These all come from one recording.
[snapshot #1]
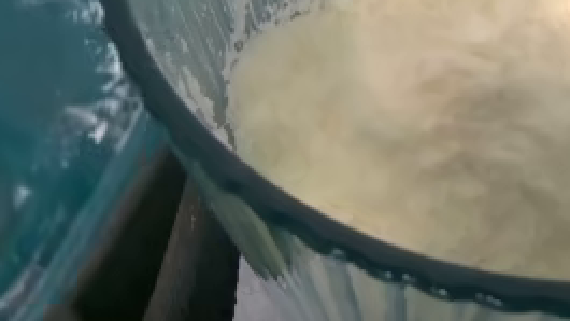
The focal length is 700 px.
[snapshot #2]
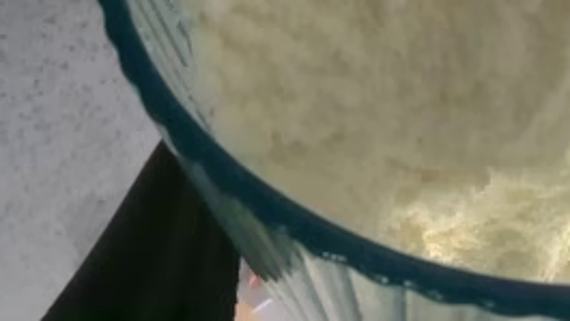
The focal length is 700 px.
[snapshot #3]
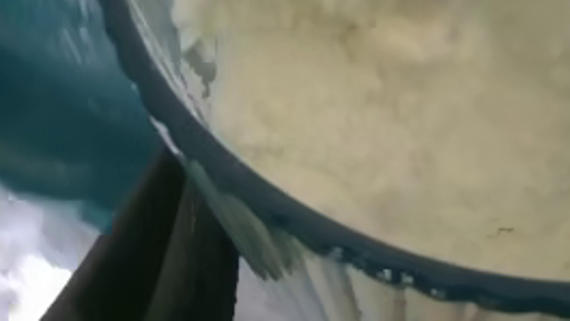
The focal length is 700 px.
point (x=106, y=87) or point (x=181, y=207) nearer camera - Point (x=181, y=207).
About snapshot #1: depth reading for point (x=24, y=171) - 298 millimeters.
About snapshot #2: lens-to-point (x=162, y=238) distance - 92 millimeters.
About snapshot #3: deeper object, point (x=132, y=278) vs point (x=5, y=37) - Point (x=5, y=37).
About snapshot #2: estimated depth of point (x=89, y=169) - 449 millimeters.
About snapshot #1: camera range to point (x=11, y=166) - 298 millimeters.
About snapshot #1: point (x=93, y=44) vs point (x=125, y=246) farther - Point (x=93, y=44).
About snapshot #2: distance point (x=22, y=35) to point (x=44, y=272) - 287 millimeters.
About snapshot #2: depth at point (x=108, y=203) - 515 millimeters.
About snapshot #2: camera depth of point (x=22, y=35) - 306 millimeters.
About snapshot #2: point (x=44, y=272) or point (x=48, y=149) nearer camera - Point (x=48, y=149).
